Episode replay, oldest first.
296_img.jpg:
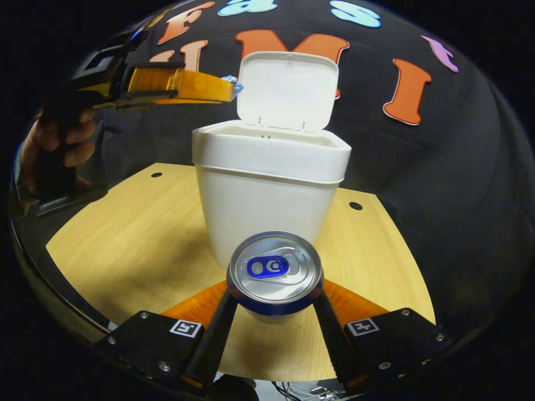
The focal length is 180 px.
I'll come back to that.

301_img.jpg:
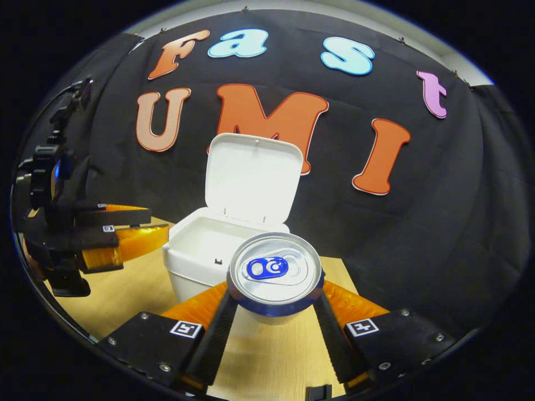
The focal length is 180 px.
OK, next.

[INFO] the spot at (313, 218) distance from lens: 619 mm.
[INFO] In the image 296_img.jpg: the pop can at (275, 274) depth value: 99 mm.
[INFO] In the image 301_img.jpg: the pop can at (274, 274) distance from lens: 102 mm.
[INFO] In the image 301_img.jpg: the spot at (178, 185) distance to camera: 666 mm.
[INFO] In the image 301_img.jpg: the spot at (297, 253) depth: 111 mm.
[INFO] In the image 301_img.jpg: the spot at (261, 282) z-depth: 99 mm.
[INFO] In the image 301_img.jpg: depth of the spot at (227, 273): 107 mm.
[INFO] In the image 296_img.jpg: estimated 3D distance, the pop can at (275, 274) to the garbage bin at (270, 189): 132 mm.
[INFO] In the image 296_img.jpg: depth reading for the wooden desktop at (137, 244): 355 mm.
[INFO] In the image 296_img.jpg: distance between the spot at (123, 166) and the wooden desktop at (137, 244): 605 mm.
